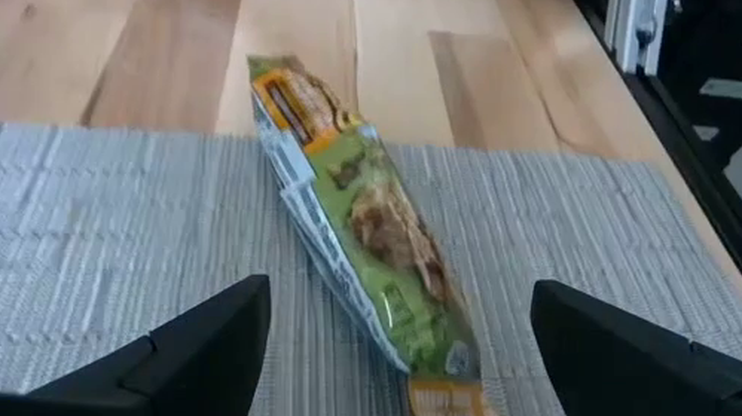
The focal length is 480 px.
Is the robot's tool lined up with the tan-green-orange bar at pixel column 366, row 245, allowing 30 mm of error? (yes/no) yes
The tan-green-orange bar at pixel column 366, row 245 is how far from the camera (mm)? 115 mm
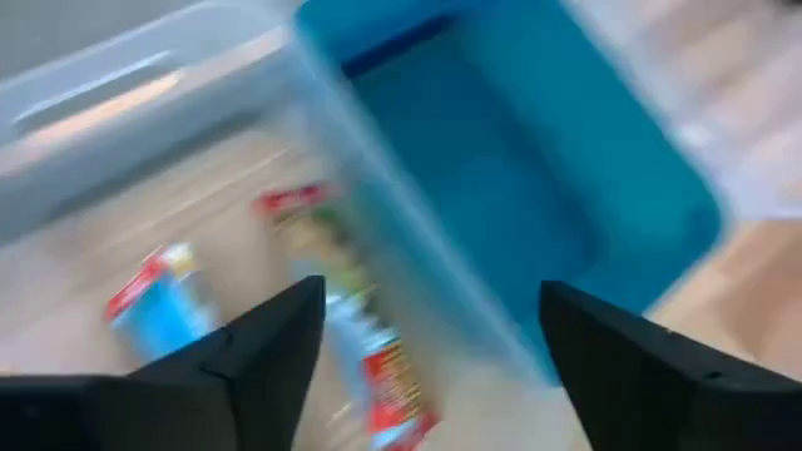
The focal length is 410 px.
The teal bin at pixel column 526, row 188 is how far from the camera (mm)? 245 mm
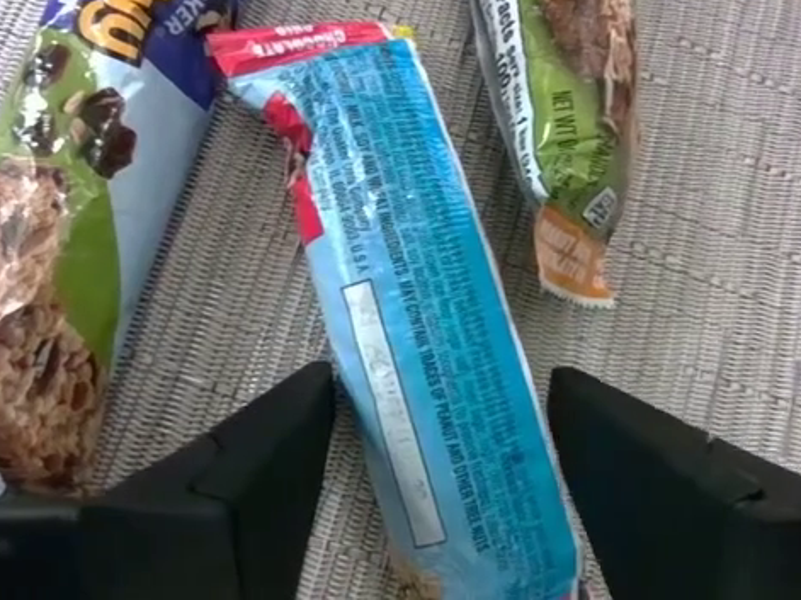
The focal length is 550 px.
The green-and-brown bar at pixel column 16, row 311 is how far from the camera (mm)? 87 mm
